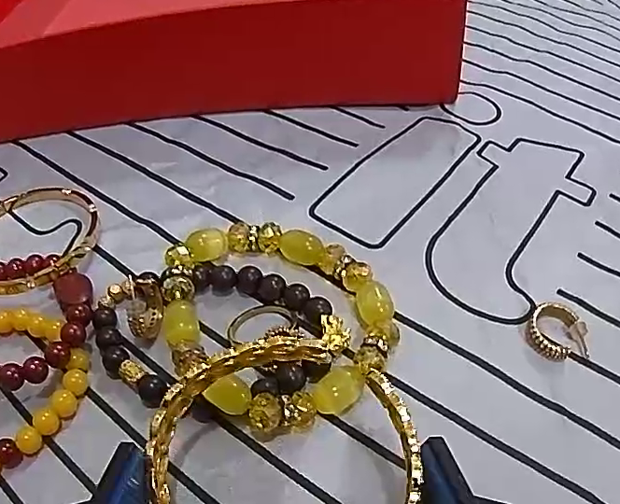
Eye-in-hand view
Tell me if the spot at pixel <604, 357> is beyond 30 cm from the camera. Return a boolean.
false
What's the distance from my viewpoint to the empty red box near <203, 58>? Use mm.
219 mm
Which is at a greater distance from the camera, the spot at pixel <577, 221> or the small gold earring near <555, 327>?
the spot at pixel <577, 221>
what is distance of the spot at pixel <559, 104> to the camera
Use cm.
23.7 cm
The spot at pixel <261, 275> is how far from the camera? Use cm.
17.4 cm
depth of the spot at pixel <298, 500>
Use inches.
5.1 in
